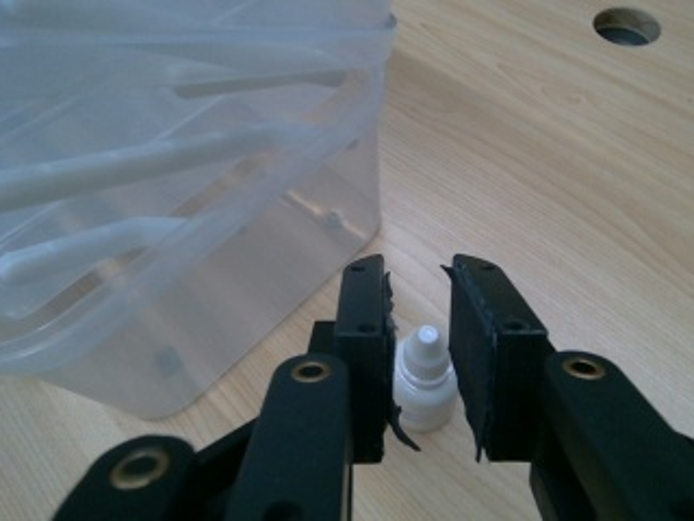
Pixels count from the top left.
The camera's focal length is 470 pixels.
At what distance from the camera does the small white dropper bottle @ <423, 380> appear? 0.169 meters
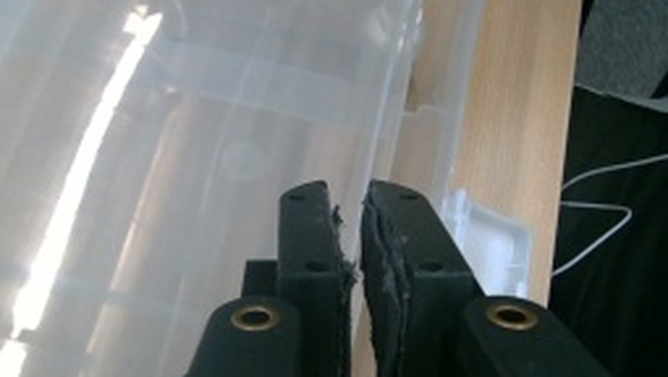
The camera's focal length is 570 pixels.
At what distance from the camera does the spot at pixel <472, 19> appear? 0.246 meters
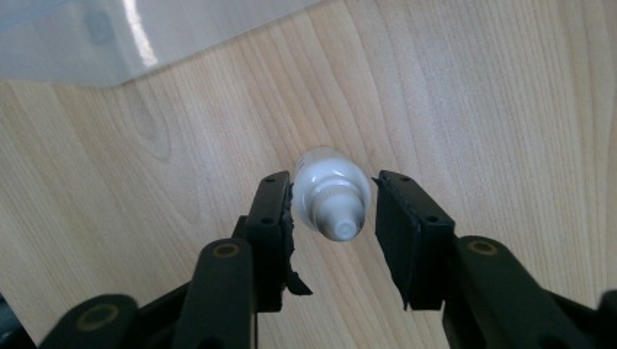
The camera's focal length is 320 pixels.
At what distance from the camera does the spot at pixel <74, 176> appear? 0.164 meters
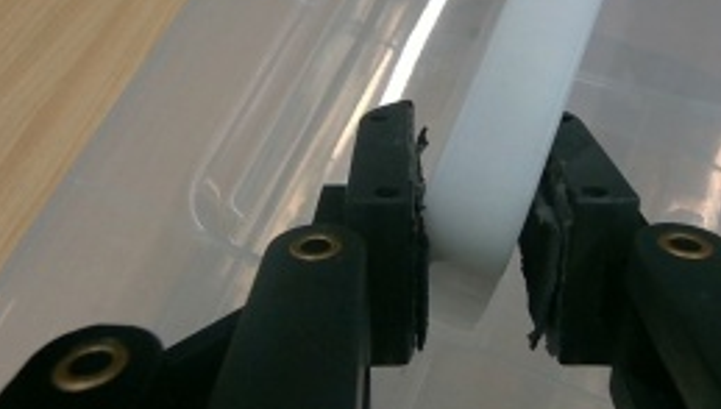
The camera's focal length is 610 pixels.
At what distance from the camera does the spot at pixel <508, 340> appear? 0.287 meters
